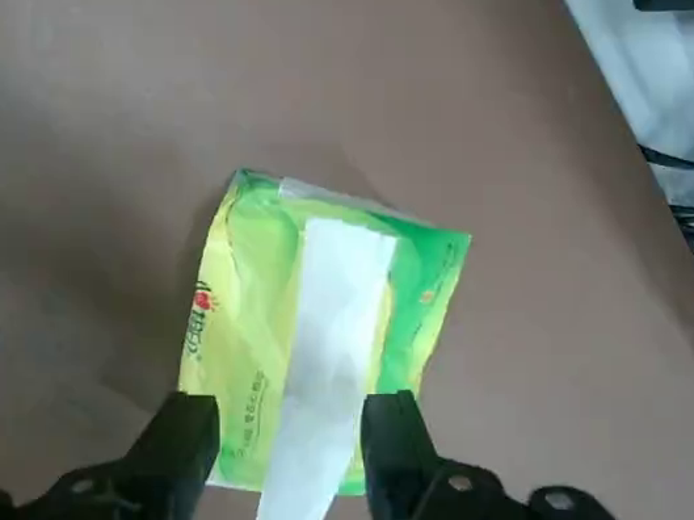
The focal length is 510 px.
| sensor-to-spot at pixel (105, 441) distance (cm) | 23.6 |
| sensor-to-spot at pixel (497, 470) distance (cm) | 34.6 |
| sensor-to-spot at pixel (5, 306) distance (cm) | 20.8 |
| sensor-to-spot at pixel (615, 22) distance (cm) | 31.7 |
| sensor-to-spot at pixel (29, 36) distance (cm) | 19.2 |
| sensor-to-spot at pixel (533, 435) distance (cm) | 35.3 |
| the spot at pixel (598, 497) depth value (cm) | 39.4 |
